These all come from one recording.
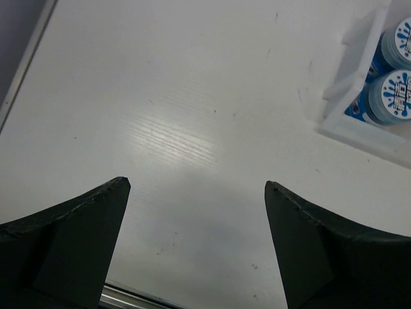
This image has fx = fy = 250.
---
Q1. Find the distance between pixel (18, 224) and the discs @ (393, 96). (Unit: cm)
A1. About 36.2 centimeters apart.

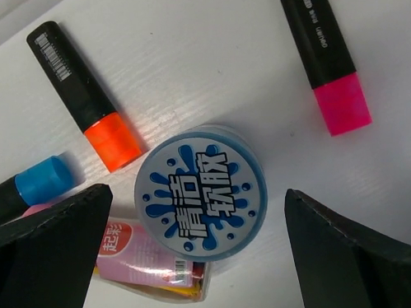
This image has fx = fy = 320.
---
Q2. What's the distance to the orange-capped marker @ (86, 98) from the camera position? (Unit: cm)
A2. I'd say 20.7 centimeters.

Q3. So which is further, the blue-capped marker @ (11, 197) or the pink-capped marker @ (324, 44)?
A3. The blue-capped marker sits farther back.

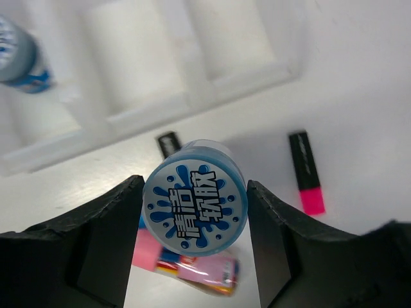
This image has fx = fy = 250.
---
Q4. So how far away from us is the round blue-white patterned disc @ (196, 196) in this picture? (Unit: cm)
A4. It's roughly 14.2 centimeters from the lens.

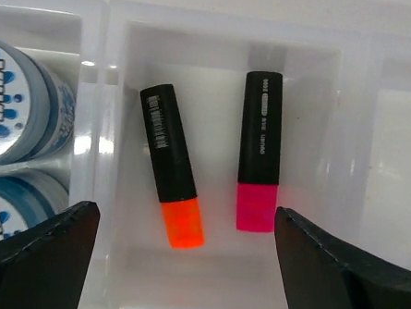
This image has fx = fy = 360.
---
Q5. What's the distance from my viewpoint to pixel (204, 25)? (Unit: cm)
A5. Its depth is about 17.0 centimeters.

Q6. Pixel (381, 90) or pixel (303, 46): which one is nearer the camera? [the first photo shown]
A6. Closer: pixel (381, 90)

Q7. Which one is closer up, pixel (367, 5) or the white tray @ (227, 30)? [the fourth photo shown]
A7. Looks like the white tray @ (227, 30).

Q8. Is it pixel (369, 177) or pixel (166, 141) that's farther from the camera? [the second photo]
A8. Pixel (369, 177) is deeper.

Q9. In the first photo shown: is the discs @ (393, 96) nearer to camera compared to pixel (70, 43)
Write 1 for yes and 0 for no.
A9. 1

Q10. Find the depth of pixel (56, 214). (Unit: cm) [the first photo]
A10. Roughly 8.9 centimeters from the viewpoint.

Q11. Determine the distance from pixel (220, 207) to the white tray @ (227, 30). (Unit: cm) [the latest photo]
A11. approx 12.3 centimeters

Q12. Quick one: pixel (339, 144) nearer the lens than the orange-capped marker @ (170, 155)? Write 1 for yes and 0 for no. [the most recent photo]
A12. 1

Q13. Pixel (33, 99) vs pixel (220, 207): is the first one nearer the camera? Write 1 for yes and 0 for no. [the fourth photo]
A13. 1

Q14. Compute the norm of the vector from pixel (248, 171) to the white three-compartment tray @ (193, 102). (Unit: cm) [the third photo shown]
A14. It's about 11.0 centimeters.

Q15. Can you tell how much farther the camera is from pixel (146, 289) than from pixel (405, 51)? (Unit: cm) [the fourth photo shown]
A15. by 5.0 centimeters

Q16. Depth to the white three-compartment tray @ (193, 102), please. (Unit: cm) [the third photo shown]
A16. Looks like 27.8 centimeters.

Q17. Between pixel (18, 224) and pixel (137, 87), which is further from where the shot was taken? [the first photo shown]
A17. Probably pixel (137, 87).

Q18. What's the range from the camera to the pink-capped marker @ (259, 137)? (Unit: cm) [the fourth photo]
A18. 23.4 centimeters, roughly.

